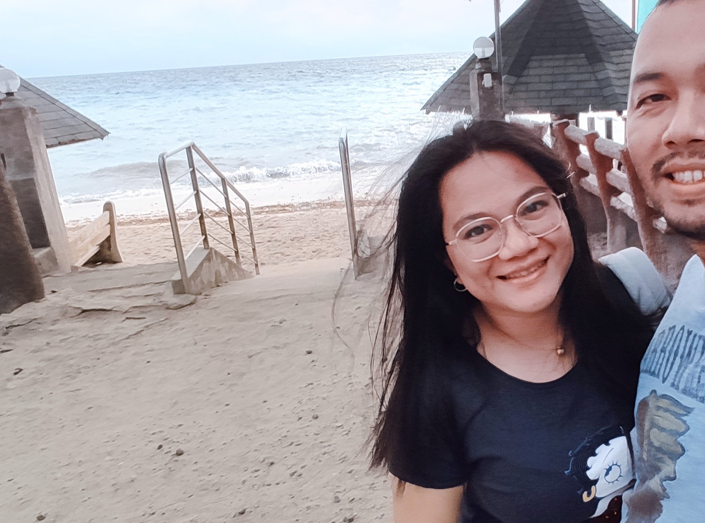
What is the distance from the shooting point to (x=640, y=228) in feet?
20.8

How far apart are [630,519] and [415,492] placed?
0.48m

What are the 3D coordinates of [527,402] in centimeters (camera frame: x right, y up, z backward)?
(36, -29, -147)

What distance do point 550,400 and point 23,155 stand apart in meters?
11.2

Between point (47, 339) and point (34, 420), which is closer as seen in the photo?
point (34, 420)

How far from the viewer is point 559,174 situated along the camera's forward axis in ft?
5.50

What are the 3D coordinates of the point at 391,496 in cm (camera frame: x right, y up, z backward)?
(24, -127, -400)

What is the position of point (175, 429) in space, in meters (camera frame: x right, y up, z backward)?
(-1.16, -1.19, -5.52)

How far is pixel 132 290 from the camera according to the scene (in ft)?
30.1

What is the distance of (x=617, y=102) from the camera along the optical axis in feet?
40.1

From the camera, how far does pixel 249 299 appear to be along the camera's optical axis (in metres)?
8.30

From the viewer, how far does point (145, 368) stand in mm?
6773

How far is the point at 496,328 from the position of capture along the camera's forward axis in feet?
5.23

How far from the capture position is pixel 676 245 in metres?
6.34

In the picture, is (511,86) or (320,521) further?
(511,86)

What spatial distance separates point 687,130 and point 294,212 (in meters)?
24.1

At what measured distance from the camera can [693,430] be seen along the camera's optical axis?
1.05 meters

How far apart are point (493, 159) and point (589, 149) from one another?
268 inches

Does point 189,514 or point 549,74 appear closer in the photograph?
point 189,514

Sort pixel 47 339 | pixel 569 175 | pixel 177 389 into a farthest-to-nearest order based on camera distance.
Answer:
pixel 47 339
pixel 177 389
pixel 569 175

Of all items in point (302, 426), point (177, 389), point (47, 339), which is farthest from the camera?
point (47, 339)

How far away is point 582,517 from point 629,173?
223 inches

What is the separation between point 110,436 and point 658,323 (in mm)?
4721
